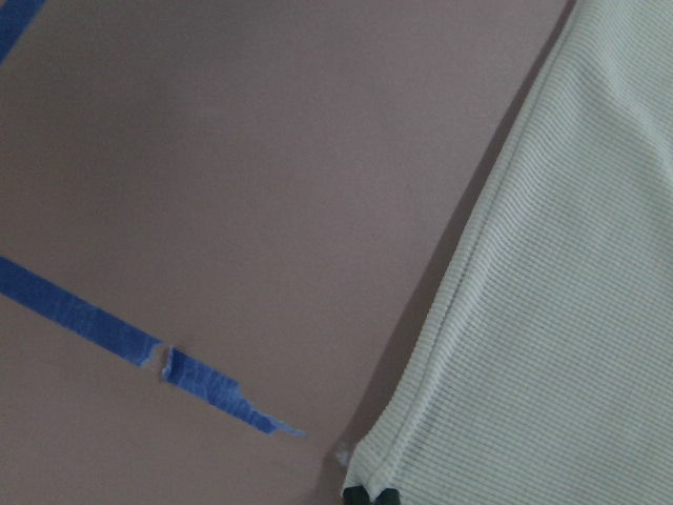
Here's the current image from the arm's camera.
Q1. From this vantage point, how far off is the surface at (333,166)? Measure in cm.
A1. 17.0 cm

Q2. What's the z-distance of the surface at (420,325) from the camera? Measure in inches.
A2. 6.7 in

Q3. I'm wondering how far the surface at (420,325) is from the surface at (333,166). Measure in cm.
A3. 6.3 cm

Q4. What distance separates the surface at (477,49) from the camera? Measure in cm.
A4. 18.1 cm

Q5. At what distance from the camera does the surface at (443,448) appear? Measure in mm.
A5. 169 mm

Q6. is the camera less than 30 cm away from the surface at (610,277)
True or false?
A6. true

